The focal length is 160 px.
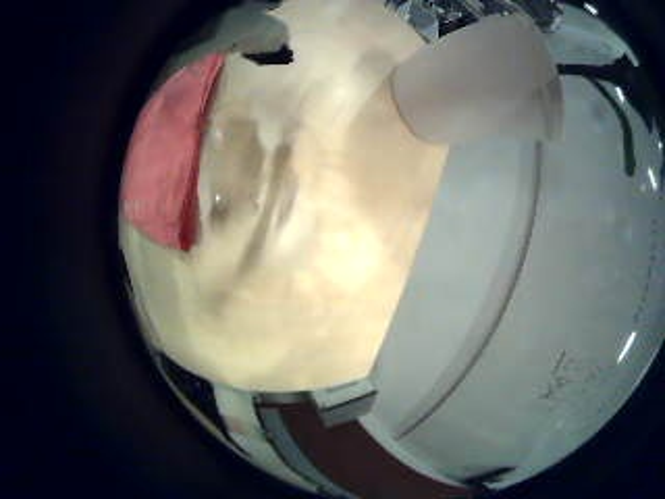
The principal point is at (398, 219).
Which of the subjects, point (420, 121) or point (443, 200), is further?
point (443, 200)

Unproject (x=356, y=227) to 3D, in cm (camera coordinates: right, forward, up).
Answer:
(-5.7, 20.5, -1.1)

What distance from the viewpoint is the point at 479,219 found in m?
0.63

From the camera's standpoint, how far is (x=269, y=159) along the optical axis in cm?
12.3

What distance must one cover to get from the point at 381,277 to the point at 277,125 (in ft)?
0.83

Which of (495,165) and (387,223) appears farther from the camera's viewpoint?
(495,165)

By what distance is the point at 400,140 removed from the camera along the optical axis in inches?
8.79

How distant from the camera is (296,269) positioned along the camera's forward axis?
16.1 cm

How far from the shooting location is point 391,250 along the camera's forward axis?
0.835ft

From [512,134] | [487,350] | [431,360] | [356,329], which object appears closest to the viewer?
[512,134]

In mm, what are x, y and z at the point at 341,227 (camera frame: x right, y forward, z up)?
(-73, 192, -10)

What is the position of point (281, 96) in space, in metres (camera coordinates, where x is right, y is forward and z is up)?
(-0.126, 0.111, 0.132)

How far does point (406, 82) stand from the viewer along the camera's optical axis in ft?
0.54

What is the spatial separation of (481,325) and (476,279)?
0.645 feet

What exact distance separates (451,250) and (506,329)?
0.41 meters

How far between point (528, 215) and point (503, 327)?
44.6 cm

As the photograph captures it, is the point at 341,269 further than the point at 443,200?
No

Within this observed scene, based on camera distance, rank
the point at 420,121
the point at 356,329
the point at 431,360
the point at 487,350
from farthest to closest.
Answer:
1. the point at 431,360
2. the point at 487,350
3. the point at 356,329
4. the point at 420,121

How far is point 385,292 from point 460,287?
1.602ft

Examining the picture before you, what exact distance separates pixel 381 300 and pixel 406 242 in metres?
0.12

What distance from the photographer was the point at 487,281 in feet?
1.80

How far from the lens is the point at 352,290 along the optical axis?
21.7cm

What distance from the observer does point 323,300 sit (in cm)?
18.9
